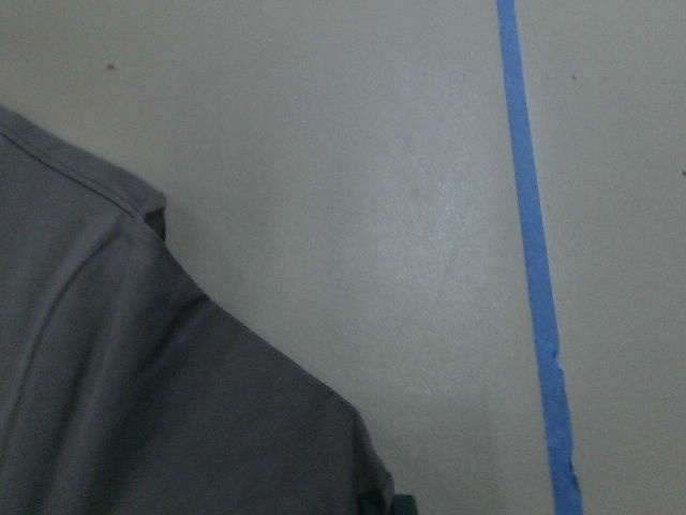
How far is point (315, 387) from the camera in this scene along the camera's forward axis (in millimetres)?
194

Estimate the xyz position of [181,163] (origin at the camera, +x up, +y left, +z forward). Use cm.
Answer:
(4.5, 7.9, 24.1)

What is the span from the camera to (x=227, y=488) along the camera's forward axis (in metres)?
0.18

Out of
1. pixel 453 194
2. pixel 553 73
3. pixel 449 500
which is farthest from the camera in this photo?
pixel 553 73

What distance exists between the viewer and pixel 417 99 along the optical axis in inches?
10.15

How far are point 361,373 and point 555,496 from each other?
0.08 meters

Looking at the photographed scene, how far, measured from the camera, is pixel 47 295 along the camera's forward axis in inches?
8.33

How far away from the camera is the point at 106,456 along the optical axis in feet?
0.59

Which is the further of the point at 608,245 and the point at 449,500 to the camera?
the point at 608,245

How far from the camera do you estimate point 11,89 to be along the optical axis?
262 millimetres

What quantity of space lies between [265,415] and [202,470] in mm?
29

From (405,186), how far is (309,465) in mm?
129

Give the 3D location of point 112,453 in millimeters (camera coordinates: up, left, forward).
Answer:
(-73, 86, 182)

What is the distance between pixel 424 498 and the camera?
179mm

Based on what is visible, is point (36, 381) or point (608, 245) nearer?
point (36, 381)

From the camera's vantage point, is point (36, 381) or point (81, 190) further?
point (81, 190)

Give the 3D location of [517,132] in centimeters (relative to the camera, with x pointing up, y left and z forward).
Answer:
(6.2, -8.6, 24.8)

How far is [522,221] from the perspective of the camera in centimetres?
22.6

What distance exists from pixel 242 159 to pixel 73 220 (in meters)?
0.08

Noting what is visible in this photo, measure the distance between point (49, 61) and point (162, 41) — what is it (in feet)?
0.20

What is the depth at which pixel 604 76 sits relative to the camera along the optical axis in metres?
0.26

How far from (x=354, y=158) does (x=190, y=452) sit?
14.8 centimetres

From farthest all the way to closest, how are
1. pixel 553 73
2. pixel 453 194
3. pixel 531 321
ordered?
pixel 553 73
pixel 453 194
pixel 531 321
